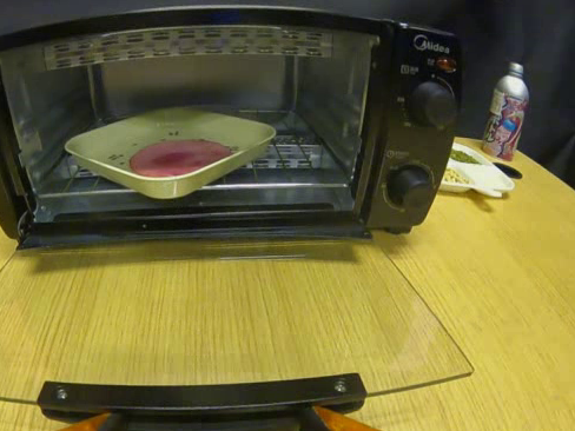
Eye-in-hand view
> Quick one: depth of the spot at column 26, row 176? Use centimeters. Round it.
22 centimeters or so.
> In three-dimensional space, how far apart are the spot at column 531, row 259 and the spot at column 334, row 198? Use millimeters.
Close to 209 millimeters.
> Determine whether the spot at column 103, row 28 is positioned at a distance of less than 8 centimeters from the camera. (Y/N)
N
